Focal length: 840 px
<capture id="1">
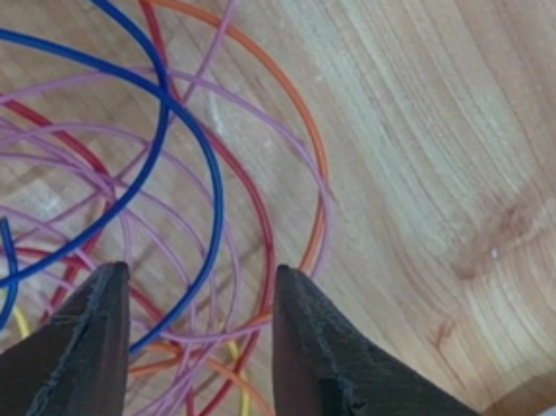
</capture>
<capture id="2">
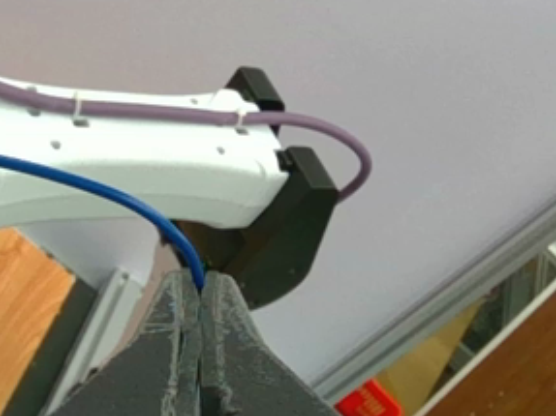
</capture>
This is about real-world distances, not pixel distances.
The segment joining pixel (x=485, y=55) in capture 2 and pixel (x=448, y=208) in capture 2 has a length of 0.175 m.
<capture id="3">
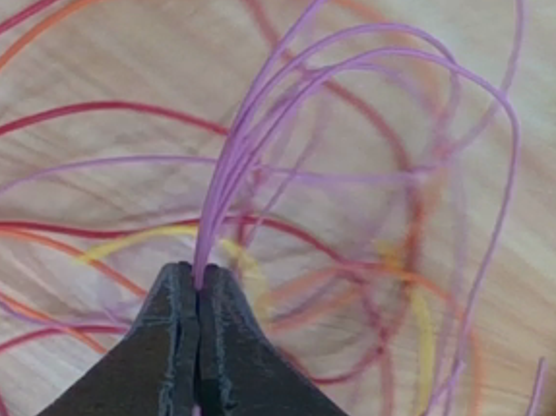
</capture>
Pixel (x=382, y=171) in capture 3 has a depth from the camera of 0.237 m.
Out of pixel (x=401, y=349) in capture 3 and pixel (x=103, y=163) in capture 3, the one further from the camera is pixel (x=401, y=349) in capture 3.
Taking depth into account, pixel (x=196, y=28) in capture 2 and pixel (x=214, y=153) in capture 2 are 0.487 m apart.
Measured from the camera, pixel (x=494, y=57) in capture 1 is 0.207 m away.
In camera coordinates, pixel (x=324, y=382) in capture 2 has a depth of 1.047 m.
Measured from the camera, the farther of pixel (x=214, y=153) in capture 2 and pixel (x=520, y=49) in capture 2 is pixel (x=520, y=49) in capture 2.
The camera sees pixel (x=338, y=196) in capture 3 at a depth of 0.234 m.
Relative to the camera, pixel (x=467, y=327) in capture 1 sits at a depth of 0.240 m.
